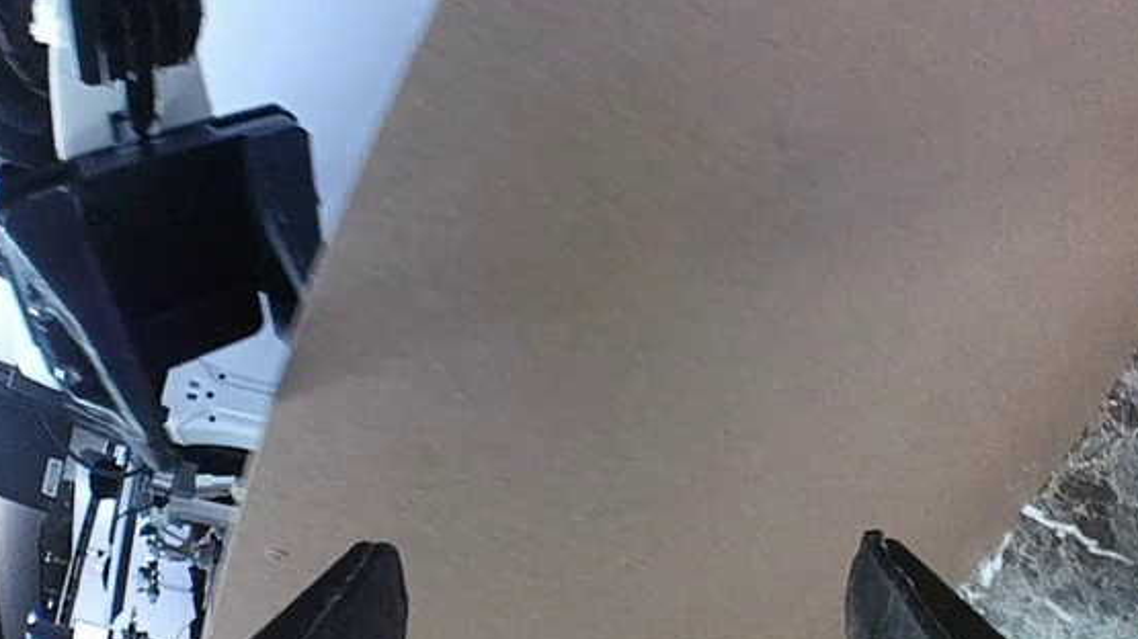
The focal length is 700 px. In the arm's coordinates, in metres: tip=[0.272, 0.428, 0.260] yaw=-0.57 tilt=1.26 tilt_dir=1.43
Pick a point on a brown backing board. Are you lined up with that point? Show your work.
Brown backing board: at (802, 154)
Going straight down, the gripper lands at: (1111, 561)
Gap right in the image ≈ 0.016 m (measured in the arm's xy plane; from this camera angle, the point appears left of the landing spot)
Gap up in the image ≈ 0.091 m
Image right, in the arm's axes = (cos(yaw), sin(yaw)) = (cos(-0.57), sin(-0.57)) = (0.842, -0.540)
Image up, in the arm's axes = (-sin(yaw), cos(yaw)) = (0.540, 0.842)
Move = gap right · image right + gap up · image up = 0.016 · (0.842, -0.540) + 0.091 · (0.540, 0.842) = (0.063, 0.068) m
Goal = tip + move = (0.272, 0.428) + (0.063, 0.068) = (0.335, 0.496) m
Length of the move = √(0.063² + 0.068²) = 0.093 m
Lined up (within 0.02 m)? 0.093 ≥ 0.02, so no
